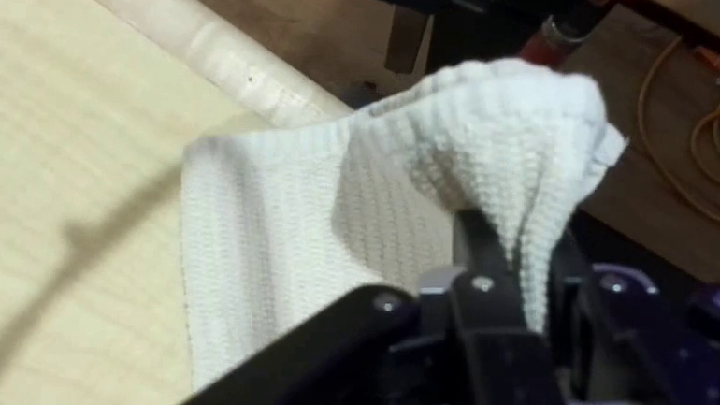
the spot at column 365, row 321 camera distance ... 11.6 centimetres
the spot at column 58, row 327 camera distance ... 25.1 centimetres
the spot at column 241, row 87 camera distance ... 26.3 centimetres
